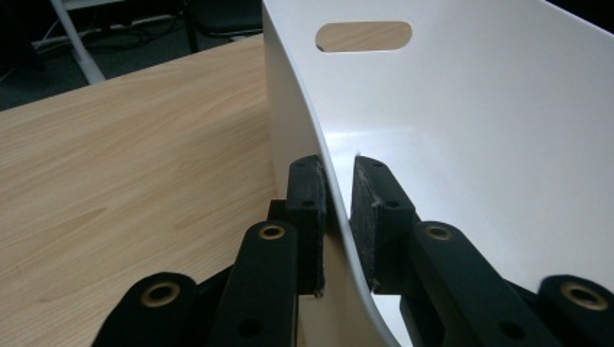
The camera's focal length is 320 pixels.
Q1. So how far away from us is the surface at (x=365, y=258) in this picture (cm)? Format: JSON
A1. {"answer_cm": 8.4}

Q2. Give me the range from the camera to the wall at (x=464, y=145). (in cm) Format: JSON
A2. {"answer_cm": 28.0}

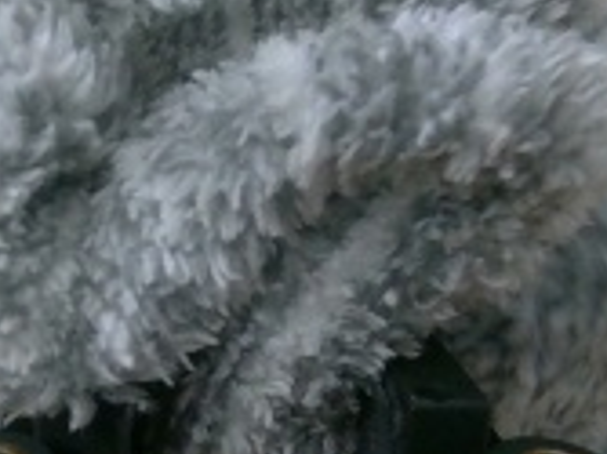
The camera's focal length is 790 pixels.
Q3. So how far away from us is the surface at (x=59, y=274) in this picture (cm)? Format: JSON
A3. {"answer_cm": 7.4}

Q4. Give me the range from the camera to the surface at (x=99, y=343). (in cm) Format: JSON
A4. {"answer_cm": 7.5}

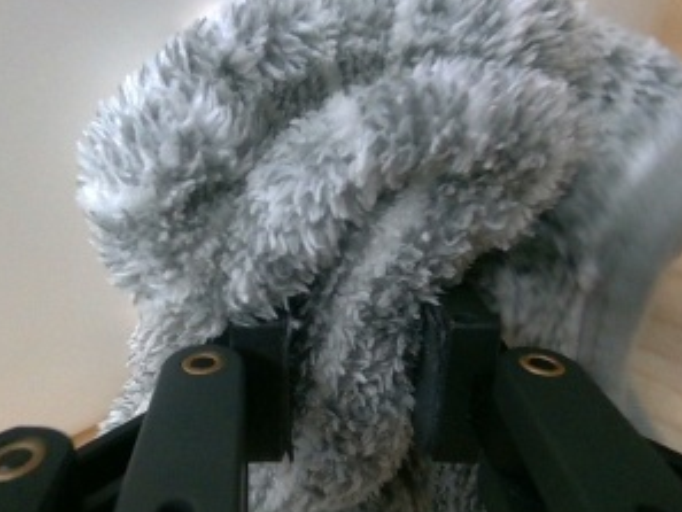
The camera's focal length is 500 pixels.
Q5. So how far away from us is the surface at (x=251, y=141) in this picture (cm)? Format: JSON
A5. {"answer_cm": 7.6}

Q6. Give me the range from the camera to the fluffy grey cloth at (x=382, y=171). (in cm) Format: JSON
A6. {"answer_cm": 7.4}

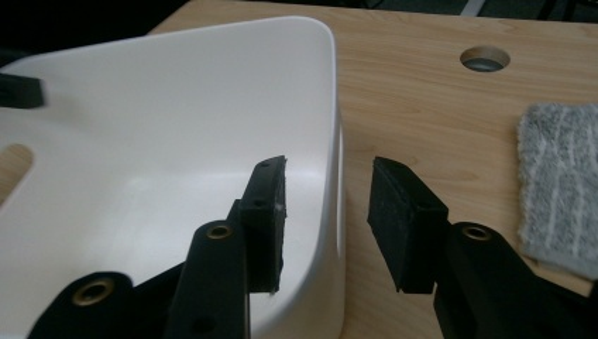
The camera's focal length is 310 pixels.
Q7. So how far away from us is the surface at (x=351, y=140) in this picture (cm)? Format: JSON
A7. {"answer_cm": 31.1}

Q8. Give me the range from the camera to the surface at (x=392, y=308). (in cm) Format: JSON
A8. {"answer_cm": 21.3}

